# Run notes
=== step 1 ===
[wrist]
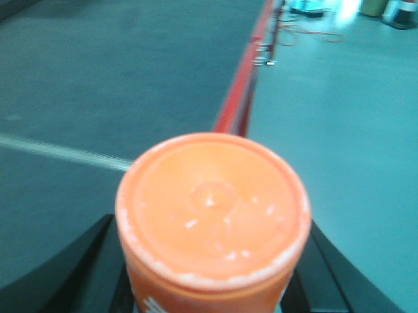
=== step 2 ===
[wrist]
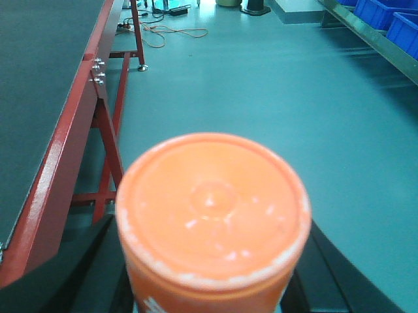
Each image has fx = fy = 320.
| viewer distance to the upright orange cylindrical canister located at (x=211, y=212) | 84 mm |
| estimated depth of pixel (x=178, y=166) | 93 mm |
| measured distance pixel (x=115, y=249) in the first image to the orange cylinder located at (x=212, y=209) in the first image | 33 mm |
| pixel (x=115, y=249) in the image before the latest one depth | 96 mm |
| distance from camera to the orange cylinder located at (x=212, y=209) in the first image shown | 85 mm |
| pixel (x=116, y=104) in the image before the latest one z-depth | 747 mm |
